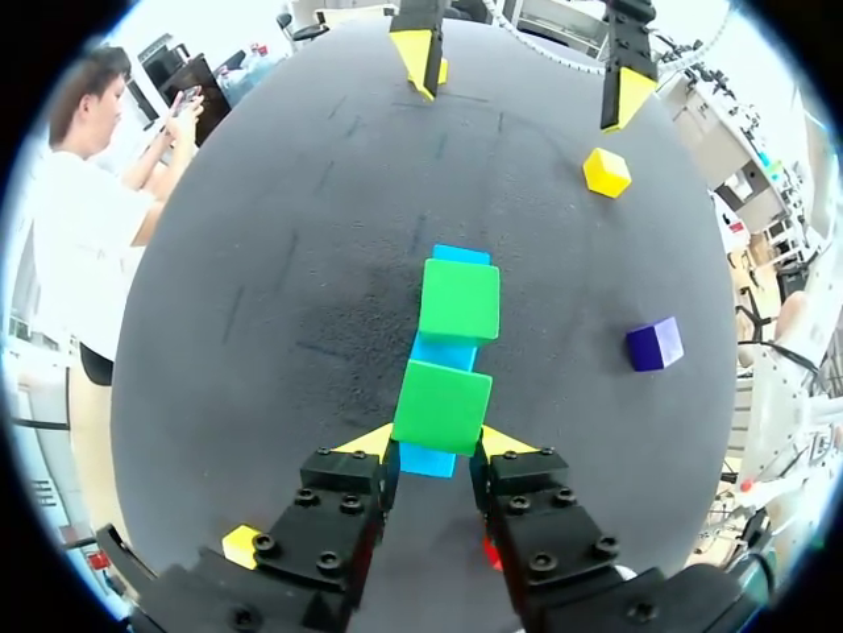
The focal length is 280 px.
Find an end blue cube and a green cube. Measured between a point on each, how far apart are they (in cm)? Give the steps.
End blue cube: at (653, 346), depth ≈ 14.2 cm
Green cube: at (443, 401), depth ≈ 9.2 cm
Gap in the image plane ≈ 14.4 cm
Depth gap = 14.2 − 9.2 = 5.0 cm
Straight-line distance = √(gap in the image plane² + depth gap²) = √(14.4² + 5.0²) = 15.2 cm
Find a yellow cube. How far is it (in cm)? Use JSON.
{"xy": [607, 174], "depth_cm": 17.0}
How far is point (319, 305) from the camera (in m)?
0.163
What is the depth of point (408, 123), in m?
0.202
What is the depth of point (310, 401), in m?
0.151
